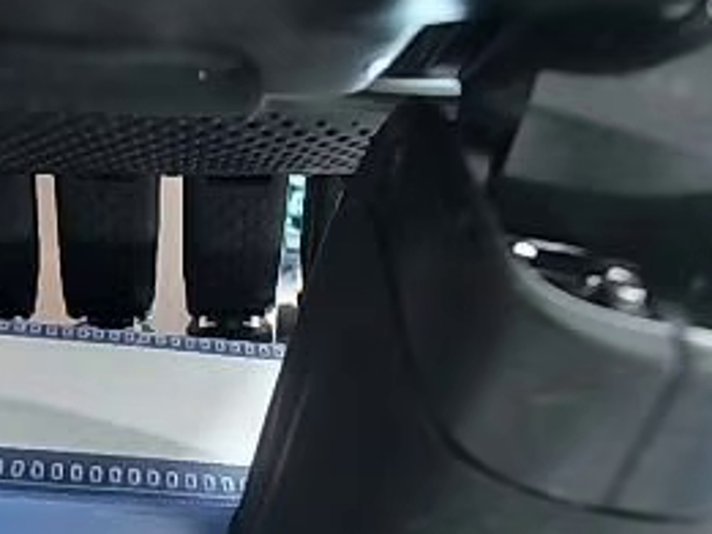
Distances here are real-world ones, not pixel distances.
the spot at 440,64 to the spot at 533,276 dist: 2 cm
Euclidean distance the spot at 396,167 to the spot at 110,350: 6 cm
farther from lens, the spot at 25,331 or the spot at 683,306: the spot at 25,331
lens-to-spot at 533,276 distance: 5 cm
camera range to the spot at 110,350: 11 cm
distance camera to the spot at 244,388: 11 cm
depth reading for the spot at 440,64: 6 cm
